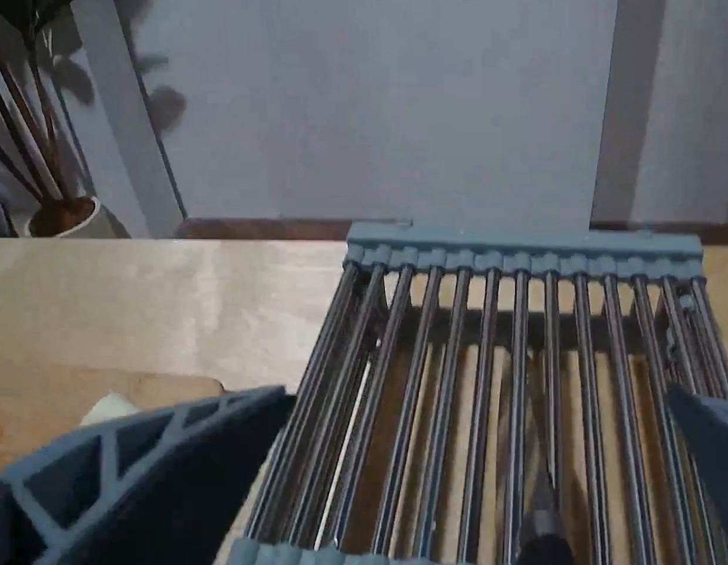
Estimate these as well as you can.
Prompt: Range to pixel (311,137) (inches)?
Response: Approximately 67.2 inches.

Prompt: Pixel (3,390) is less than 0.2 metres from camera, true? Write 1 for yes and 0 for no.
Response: 0

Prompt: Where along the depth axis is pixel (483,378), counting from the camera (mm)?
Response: It's about 275 millimetres away.

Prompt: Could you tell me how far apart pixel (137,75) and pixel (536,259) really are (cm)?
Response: 166.2 centimetres or so.

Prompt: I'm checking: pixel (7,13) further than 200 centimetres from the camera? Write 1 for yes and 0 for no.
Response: 0

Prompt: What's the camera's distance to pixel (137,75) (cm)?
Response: It's about 168.5 centimetres away.

